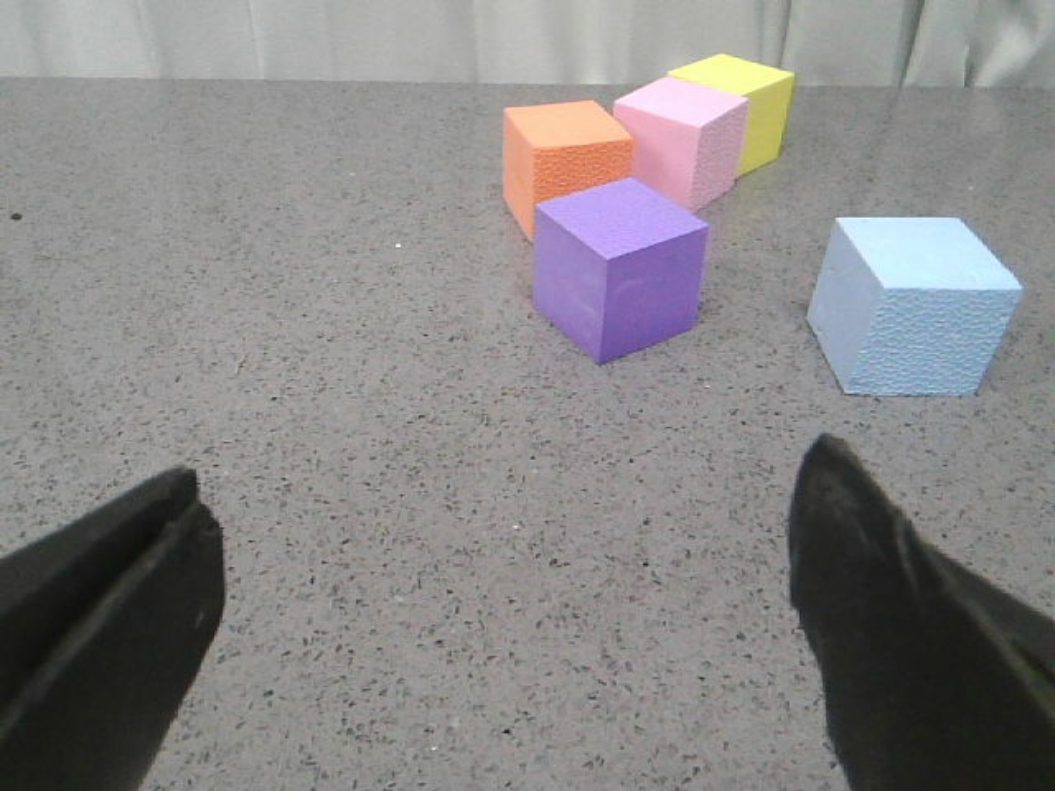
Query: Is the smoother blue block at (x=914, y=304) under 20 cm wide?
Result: Yep
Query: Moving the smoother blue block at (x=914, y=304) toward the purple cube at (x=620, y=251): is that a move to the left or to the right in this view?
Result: Left
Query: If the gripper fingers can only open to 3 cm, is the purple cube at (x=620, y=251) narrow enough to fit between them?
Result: Nope
